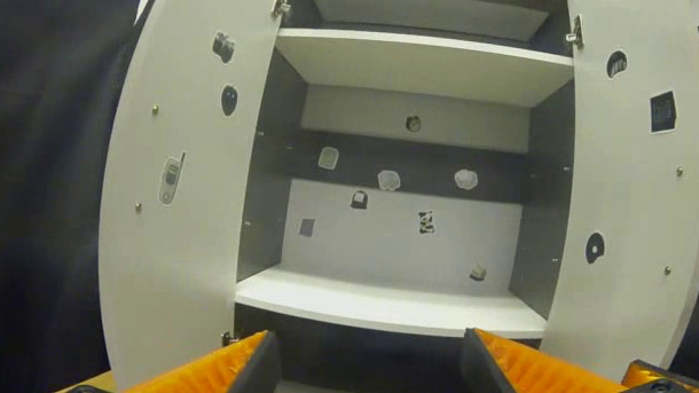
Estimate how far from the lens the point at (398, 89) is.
70.1 cm
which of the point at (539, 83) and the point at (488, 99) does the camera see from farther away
the point at (488, 99)
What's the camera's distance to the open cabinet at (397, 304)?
55.0 cm
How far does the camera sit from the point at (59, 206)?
69.1 cm
